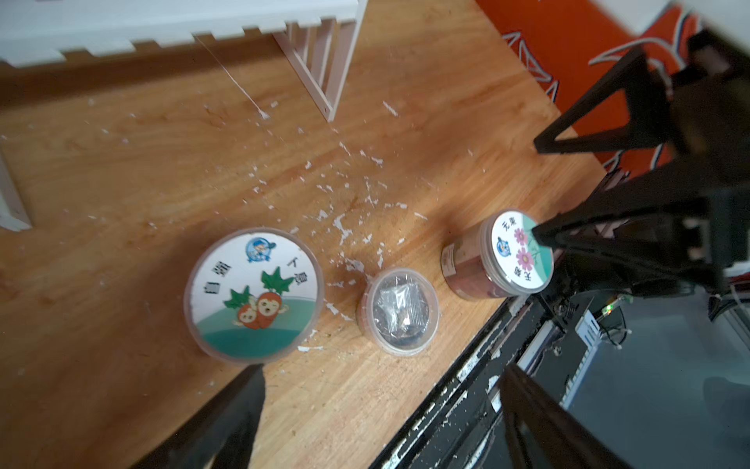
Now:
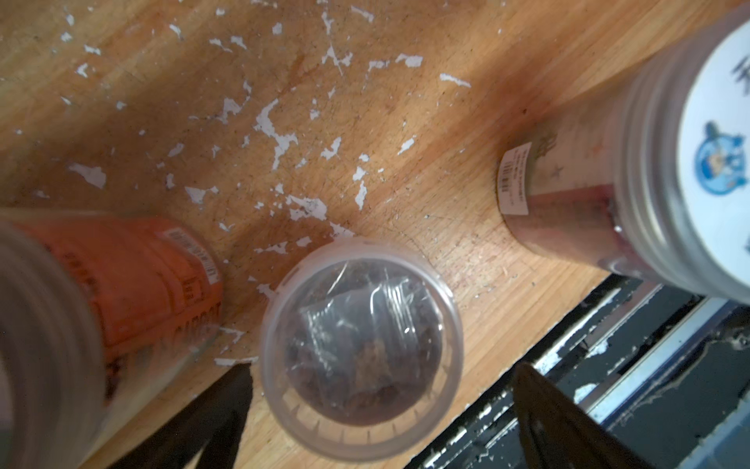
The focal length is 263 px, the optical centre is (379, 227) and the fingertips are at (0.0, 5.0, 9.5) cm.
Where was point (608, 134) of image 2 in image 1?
[477, 240]
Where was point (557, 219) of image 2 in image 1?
[466, 272]
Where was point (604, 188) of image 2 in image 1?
[478, 256]
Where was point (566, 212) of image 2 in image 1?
[469, 269]
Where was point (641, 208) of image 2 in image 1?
[488, 261]
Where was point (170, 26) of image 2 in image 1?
[300, 177]
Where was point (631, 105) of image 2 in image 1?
[481, 231]
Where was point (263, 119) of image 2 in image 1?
[337, 221]
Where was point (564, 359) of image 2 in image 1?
[481, 360]
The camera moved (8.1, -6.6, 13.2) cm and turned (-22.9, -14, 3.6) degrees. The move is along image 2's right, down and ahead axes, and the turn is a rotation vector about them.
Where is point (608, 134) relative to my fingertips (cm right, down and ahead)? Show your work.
Same point in image 1: (477, 240)
Lens distortion: small, but non-square pixels can throw off triangulation
Estimated depth ≈ 8.9 cm
Right of the camera ≈ 7.8 cm
Down from the camera ≈ -2.9 cm
Offset = (right, down, depth) - fingertips = (7.8, -2.9, 8.9) - (0.0, 5.0, 9.5) = (7.8, -7.9, -0.6) cm
Between the fingers? no
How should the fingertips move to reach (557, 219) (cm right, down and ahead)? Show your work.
Same point in image 1: (466, 272)
Lens distortion: small, but non-square pixels can throw off triangulation
Estimated depth ≈ 11.6 cm
Right of the camera = (x - centre x) × depth / focal length = (557 - 379) × 11.6 / 263 = 7.9 cm
Down from the camera = (y - centre y) × depth / focal length = (219 - 227) × 11.6 / 263 = -0.4 cm
Offset = (right, down, depth) - fingertips = (7.9, -0.4, 11.6) - (0.0, 5.0, 9.5) = (7.9, -5.4, 2.1) cm
Between the fingers? no
